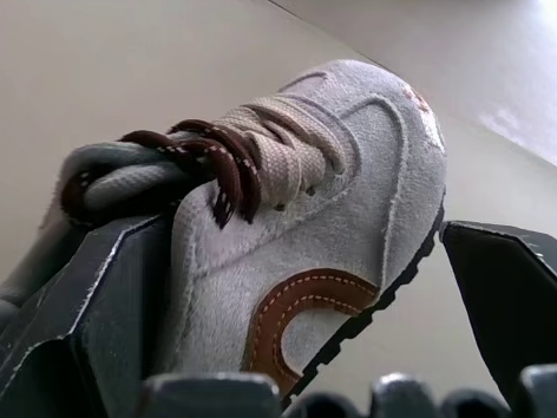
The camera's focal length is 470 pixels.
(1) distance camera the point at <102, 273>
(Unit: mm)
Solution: approx. 67 mm
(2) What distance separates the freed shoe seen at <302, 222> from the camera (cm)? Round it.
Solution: approx. 10 cm
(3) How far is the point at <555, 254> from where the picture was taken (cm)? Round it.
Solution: approx. 7 cm
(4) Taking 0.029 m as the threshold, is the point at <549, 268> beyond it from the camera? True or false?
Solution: true
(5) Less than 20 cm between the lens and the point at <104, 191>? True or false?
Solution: true
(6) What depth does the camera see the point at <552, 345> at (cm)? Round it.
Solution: approx. 7 cm
